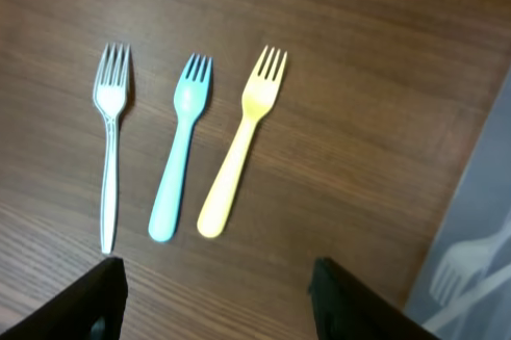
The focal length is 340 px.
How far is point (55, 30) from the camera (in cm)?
29.0
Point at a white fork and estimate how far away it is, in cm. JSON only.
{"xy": [111, 81], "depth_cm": 27.9}
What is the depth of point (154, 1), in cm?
28.1
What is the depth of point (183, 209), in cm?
28.8
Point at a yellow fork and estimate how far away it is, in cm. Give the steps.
Location: (259, 95)
Opposite edges: (209, 237), (274, 53)
Apparent span = sqrt((274 - 209)^2 + (237 - 53)^2) = 195 px
Actual span: about 16.1 cm
Depth = focal length * actual span / apparent span = 340 * 16.1 / 195 = 28.1 cm
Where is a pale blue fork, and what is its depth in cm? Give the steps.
Location: (190, 97)
Opposite edges: (155, 240), (200, 55)
Apparent span = sqrt((200 - 155)^2 + (240 - 55)^2) = 190 px
Actual span: about 16.0 cm
Depth = focal length * actual span / apparent span = 340 * 16.0 / 190 = 28.6 cm
